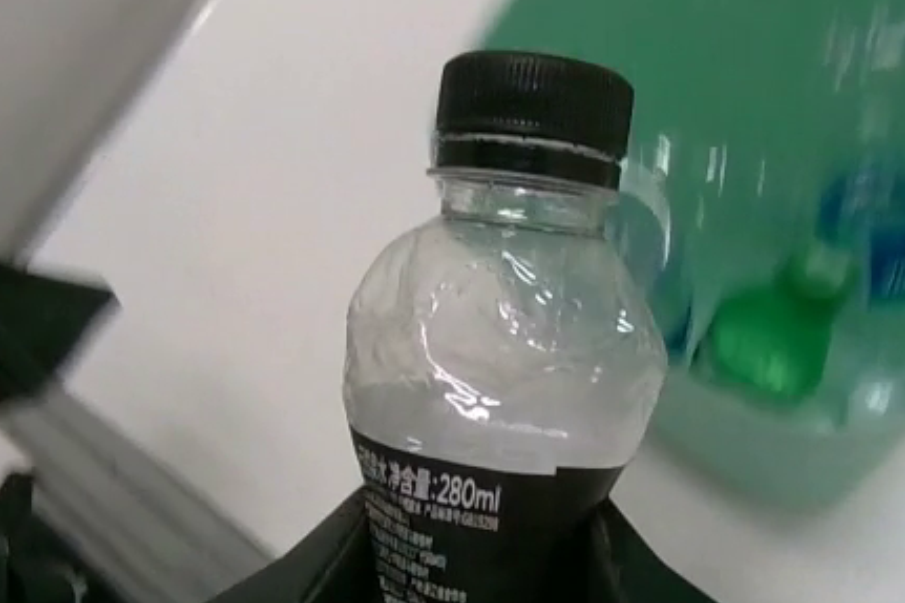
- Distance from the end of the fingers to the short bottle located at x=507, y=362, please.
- about 4.1 centimeters
